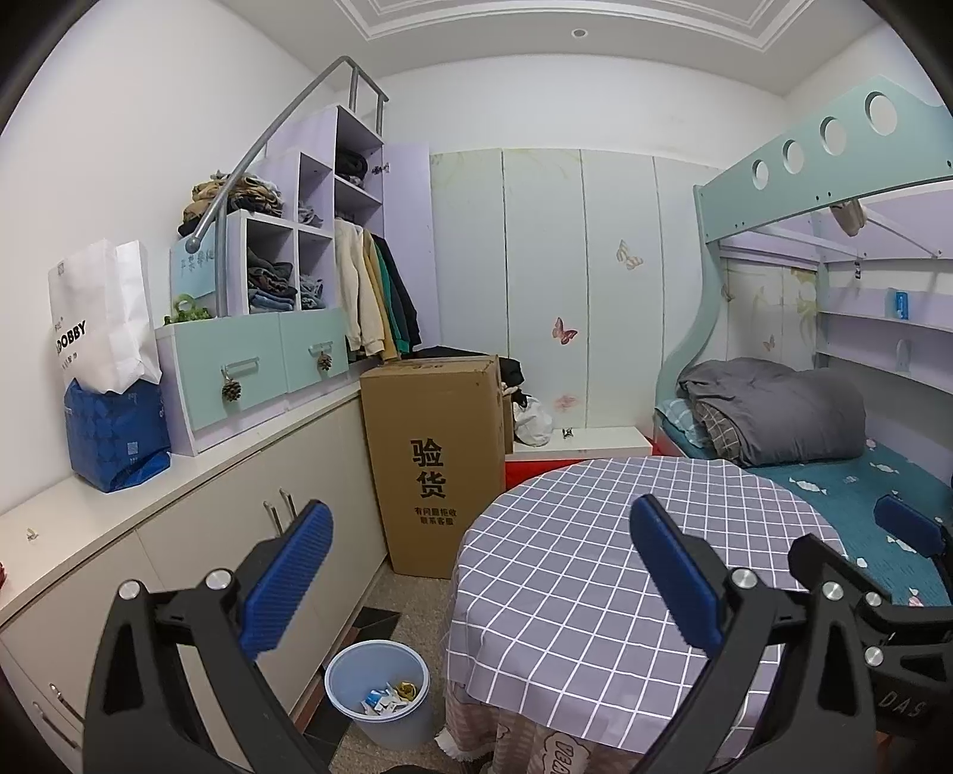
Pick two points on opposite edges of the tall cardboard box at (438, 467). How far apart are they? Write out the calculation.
Physical size ≈ 47.2 cm
Edge pixels: (372, 476), (504, 460)
Size in pixels = √((504 − 372)² + (476 − 460)²) = 133 px
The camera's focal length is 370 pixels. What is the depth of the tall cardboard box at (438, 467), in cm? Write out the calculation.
Depth = focal length × physical size / size in pixels = 370 × 47.2 / 133 = 131.3 cm
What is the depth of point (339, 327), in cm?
123.0
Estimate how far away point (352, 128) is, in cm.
127.2
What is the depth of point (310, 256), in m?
1.23
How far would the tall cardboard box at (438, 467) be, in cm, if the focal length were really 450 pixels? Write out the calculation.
Depth = focal length × physical size / size in pixels = 450 × 47.2 / 133 = 159.7 cm
